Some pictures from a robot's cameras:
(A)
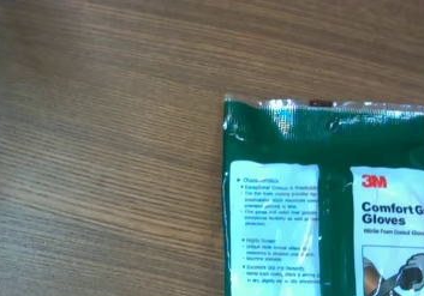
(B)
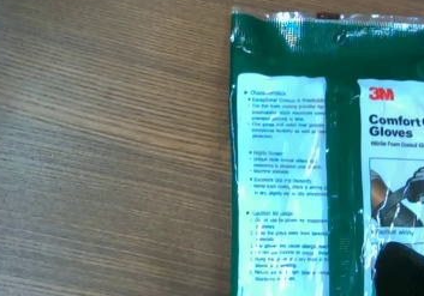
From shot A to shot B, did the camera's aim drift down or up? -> down
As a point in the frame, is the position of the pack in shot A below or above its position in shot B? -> below
